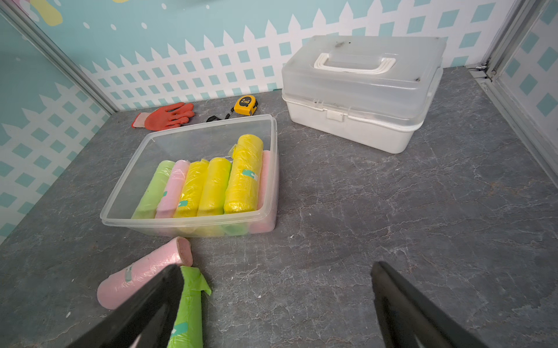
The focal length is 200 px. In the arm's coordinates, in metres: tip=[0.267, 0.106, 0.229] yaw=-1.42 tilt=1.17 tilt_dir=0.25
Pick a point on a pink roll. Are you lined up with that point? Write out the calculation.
Pink roll: pixel (123, 283)
Spot straight below the gripper: (313, 319)
Gap right in the image ≈ -0.284 m
Gap up in the image ≈ 0.042 m
Image right, in the arm's axes = (cos(yaw), sin(yaw)) = (cos(-1.42), sin(-1.42)) = (0.150, -0.989)
Image up, in the arm's axes = (-sin(yaw), cos(yaw)) = (0.989, 0.150)
Move = gap right * image right + gap up * image up = -0.284 * (0.150, -0.989) + 0.042 * (0.989, 0.150) = (-0.001, 0.287) m
New position = tip + move = (0.267, 0.106) + (-0.001, 0.287) = (0.266, 0.393) m
Length of the move = sqrt((-0.001)^2 + 0.287^2) = 0.287 m
Lined up (within 0.02 m)? 0.287 >= 0.02, so no
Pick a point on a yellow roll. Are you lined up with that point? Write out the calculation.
Yellow roll: pixel (241, 193)
Spot straight below the gripper: (313, 319)
Gap right in the image ≈ -0.082 m
Gap up in the image ≈ 0.136 m
Image right, in the arm's axes = (cos(yaw), sin(yaw)) = (cos(-1.42), sin(-1.42)) = (0.150, -0.989)
Image up, in the arm's axes = (-sin(yaw), cos(yaw)) = (0.989, 0.150)
Move = gap right * image right + gap up * image up = -0.082 * (0.150, -0.989) + 0.136 * (0.989, 0.150) = (0.122, 0.101) m
New position = tip + move = (0.267, 0.106) + (0.122, 0.101) = (0.389, 0.207) m
Length of the move = sqrt(0.122^2 + 0.101^2) = 0.158 m
Lined up (within 0.02 m)? 0.158 >= 0.02, so no
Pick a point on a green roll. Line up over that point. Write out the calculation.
Green roll: pixel (146, 209)
Spot straight below the gripper: (313, 319)
Gap right in the image ≈ -0.294 m
Gap up in the image ≈ 0.160 m
Image right, in the arm's axes = (cos(yaw), sin(yaw)) = (cos(-1.42), sin(-1.42)) = (0.150, -0.989)
Image up, in the arm's axes = (-sin(yaw), cos(yaw)) = (0.989, 0.150)
Move = gap right * image right + gap up * image up = -0.294 * (0.150, -0.989) + 0.160 * (0.989, 0.150) = (0.114, 0.315) m
New position = tip + move = (0.267, 0.106) + (0.114, 0.315) = (0.381, 0.421) m
Length of the move = sqrt(0.114^2 + 0.315^2) = 0.335 m
Lined up to begin with (within 0.02 m)? 0.335 >= 0.02, so no
